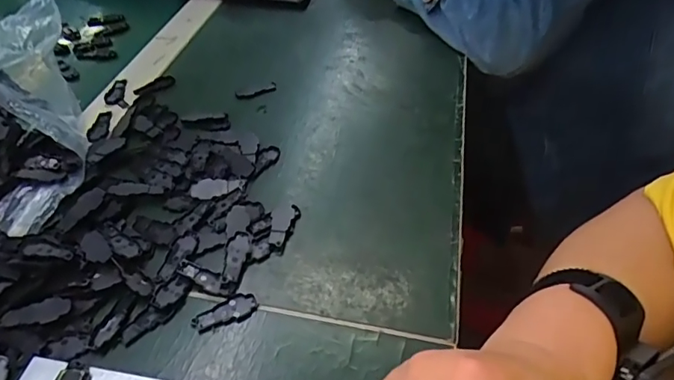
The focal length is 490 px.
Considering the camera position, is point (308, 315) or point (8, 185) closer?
point (308, 315)

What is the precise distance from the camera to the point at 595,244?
1.057 ft

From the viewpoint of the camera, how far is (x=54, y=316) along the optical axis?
0.289 metres

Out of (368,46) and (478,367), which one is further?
(368,46)

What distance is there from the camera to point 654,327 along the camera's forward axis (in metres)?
0.302

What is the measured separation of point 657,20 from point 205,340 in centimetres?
57.1

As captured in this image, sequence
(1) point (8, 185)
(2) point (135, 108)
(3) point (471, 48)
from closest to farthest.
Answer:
(1) point (8, 185) < (2) point (135, 108) < (3) point (471, 48)

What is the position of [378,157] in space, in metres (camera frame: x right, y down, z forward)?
(0.034, -0.026, 0.400)

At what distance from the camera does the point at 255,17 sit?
60.0cm

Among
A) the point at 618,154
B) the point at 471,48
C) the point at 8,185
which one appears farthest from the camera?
the point at 618,154

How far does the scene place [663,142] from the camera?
70.2cm

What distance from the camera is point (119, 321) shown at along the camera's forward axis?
0.964 feet

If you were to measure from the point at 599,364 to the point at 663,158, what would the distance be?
0.603 metres

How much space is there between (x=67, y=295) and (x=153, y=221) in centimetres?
7.3

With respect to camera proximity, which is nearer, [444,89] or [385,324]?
[385,324]

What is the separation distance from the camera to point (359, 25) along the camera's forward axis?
0.577 metres

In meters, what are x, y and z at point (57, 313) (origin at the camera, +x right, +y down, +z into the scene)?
(-0.164, 0.072, 0.290)

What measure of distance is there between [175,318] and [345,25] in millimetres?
403

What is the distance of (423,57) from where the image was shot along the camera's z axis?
1.700 ft

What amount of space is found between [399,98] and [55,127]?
29.3 centimetres

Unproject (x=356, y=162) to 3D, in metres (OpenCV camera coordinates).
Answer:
(0.016, -0.022, 0.398)

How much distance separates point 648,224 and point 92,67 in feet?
1.696

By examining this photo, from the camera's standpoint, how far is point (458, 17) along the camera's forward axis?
20.41 inches
